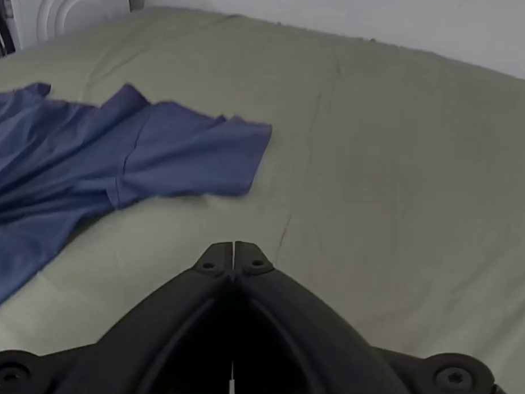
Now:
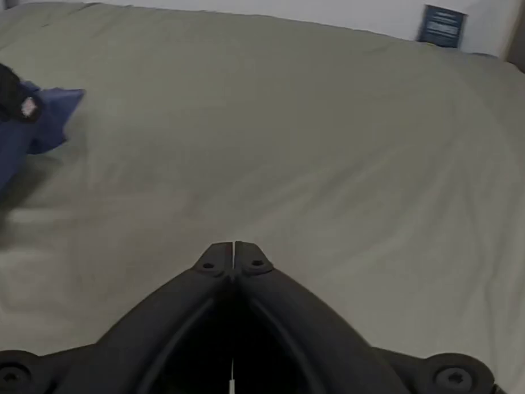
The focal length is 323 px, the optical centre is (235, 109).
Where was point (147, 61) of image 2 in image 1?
[334, 97]
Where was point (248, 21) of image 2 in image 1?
[418, 58]
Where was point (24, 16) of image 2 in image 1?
[156, 20]
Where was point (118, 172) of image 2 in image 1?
[357, 263]
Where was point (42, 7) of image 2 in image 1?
[175, 13]
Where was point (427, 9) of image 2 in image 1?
out of view
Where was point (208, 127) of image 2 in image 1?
[442, 201]
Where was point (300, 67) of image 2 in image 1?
[497, 125]
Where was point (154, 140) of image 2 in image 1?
[387, 216]
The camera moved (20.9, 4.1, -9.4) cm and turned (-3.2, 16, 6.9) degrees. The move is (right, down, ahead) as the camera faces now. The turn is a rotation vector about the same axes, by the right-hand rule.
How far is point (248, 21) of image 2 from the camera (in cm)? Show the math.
Match in image 1: (418, 58)
Lens distortion: too large to triangulate
Estimated depth ≈ 99.8 cm
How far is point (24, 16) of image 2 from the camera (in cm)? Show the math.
Match in image 1: (156, 20)
Lens distortion: too large to triangulate
Estimated depth ≈ 101.6 cm
